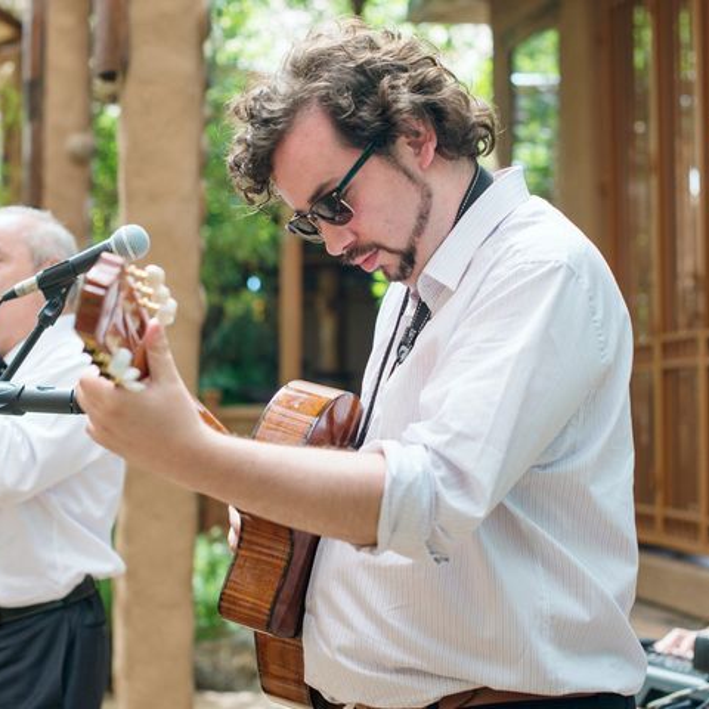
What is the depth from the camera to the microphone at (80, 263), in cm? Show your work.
Edge pixels: (4, 294), (150, 247)
True size across the line of sight ≈ 25.7 cm
Size in the image = √((150 - 4)² + (294 - 247)²) = 153 px
Focal length ≈ 1310 px
Distance from the camera = focal length · true size / size in the image = 1310 · 25.7 / 153 = 220.0 cm
